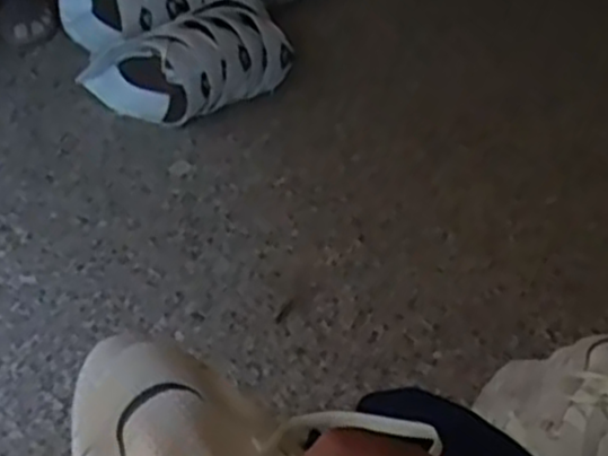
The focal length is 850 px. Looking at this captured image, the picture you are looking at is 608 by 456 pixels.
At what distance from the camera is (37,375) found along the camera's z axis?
3.375ft

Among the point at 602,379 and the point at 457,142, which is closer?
the point at 602,379

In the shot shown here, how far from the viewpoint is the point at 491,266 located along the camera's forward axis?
3.777 ft

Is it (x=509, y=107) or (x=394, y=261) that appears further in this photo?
(x=509, y=107)

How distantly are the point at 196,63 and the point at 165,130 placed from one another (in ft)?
0.42

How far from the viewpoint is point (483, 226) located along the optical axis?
47.59 inches

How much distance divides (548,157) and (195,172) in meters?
0.54

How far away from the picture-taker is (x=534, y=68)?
157.9 cm

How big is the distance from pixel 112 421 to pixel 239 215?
789 mm

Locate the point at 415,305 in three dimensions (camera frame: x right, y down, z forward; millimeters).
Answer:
(150, 104, 1135)

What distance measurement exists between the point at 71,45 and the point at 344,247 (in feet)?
2.29

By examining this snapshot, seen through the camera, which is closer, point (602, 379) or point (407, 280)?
point (602, 379)

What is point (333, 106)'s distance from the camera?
4.588 feet

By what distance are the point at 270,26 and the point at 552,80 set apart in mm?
548

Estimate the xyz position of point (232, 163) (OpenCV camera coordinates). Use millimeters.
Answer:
(-109, -100, 1309)

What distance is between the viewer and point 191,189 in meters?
1.27

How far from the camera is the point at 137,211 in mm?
1229

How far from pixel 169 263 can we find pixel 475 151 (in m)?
0.50

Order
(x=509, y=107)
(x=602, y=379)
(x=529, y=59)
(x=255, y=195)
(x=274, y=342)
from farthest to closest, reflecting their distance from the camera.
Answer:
(x=529, y=59)
(x=509, y=107)
(x=255, y=195)
(x=274, y=342)
(x=602, y=379)

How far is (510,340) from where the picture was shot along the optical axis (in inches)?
42.70

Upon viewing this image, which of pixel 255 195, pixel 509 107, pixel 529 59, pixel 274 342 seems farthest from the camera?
pixel 529 59

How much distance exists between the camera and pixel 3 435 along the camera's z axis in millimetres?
974

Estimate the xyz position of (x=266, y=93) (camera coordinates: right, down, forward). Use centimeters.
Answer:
(-6.2, -22.6, 141.5)
